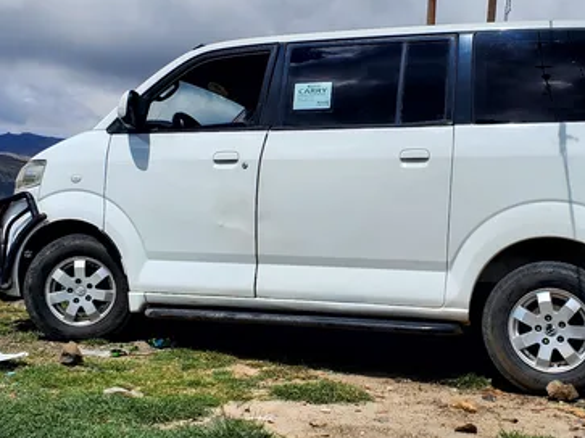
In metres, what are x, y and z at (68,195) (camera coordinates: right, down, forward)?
(-1.70, -0.18, 5.72)

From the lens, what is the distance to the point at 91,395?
406 cm

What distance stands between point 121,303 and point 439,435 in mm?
2920

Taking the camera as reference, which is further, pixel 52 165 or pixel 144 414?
pixel 52 165

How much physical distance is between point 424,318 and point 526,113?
145cm

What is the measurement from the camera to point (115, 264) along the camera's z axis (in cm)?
565

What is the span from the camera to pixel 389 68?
483 centimetres

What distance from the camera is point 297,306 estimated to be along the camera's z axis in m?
4.97

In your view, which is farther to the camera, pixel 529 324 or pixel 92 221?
pixel 92 221

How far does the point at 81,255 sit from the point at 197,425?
2.56m

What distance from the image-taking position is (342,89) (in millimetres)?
4964

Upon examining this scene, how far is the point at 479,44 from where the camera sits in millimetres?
4614

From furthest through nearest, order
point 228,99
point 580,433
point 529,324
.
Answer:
1. point 228,99
2. point 529,324
3. point 580,433

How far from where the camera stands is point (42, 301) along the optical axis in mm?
5800

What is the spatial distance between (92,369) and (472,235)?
2.62 m

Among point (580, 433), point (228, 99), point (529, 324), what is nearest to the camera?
point (580, 433)

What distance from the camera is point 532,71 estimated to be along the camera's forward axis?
4471 mm

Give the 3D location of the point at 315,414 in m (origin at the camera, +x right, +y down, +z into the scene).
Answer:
(0.12, 1.05, 3.95)

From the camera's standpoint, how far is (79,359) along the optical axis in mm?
5067

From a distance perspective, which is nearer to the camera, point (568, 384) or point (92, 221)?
point (568, 384)

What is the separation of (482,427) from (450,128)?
73.3 inches

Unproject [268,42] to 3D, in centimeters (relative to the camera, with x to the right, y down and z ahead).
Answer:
(-17, -129, 534)

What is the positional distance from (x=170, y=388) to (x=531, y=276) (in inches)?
89.5
